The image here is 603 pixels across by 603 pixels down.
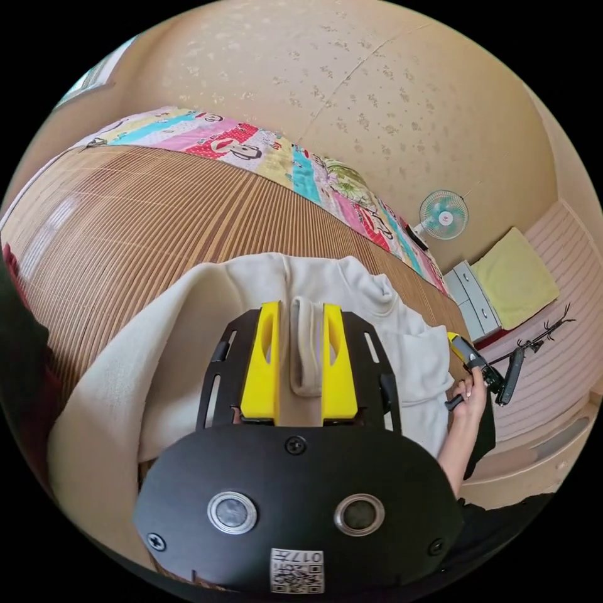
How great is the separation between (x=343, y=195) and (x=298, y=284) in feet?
2.736

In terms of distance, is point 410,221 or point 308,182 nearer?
point 308,182

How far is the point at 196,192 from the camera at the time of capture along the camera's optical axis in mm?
284

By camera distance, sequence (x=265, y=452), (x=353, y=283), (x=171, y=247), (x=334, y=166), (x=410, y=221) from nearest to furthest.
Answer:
(x=265, y=452) → (x=171, y=247) → (x=353, y=283) → (x=334, y=166) → (x=410, y=221)

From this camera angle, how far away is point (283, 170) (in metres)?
0.575

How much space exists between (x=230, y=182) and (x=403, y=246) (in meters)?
0.966

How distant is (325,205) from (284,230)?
1.075ft

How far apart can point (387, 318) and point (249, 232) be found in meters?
0.346

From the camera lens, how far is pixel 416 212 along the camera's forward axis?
4.532ft

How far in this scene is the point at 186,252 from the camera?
0.222 metres

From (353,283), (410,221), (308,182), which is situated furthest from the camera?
(410,221)

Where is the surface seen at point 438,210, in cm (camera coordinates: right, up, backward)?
(107.5, 77.1, -104.6)

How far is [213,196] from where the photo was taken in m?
0.304

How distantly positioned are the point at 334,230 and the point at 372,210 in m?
0.603

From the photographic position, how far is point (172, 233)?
0.221 metres

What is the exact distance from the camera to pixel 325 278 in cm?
31.5

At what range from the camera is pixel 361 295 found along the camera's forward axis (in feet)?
1.131

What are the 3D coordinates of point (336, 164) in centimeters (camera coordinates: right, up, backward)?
(22.2, 93.8, -94.1)

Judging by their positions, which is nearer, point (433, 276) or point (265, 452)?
point (265, 452)

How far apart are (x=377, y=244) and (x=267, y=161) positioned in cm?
56.1

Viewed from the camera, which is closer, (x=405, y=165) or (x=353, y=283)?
(x=353, y=283)

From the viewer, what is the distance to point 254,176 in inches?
16.80

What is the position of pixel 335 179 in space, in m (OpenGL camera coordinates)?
(0.182, 0.729, -0.861)
